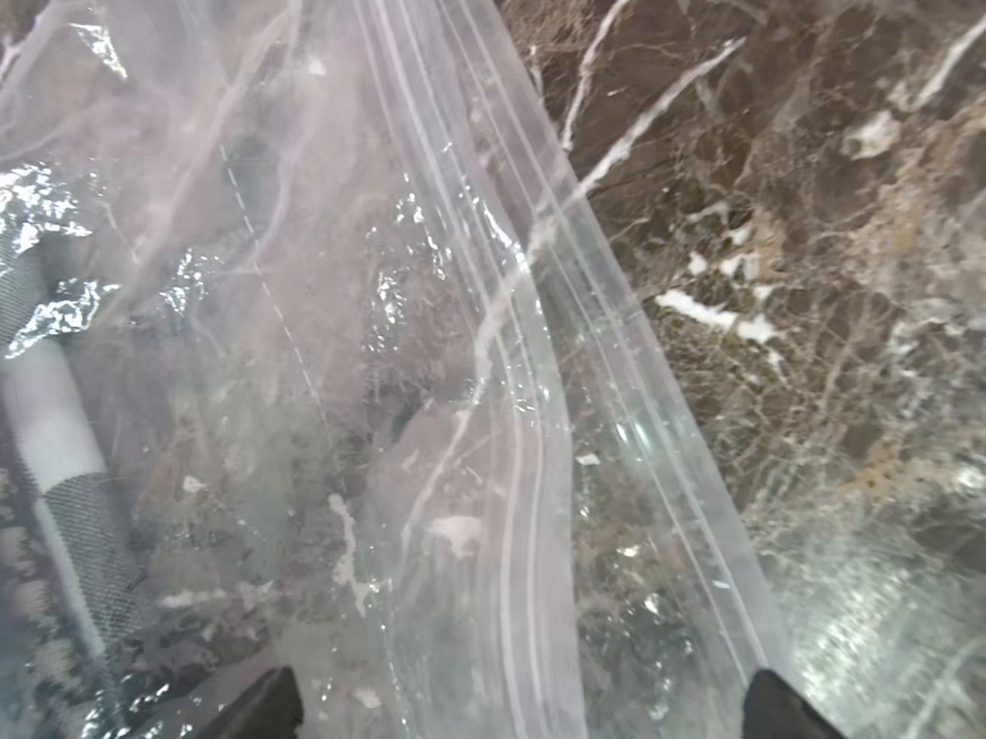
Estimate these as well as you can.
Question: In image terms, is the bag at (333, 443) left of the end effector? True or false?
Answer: True

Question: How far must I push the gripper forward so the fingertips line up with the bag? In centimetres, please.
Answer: 11.9

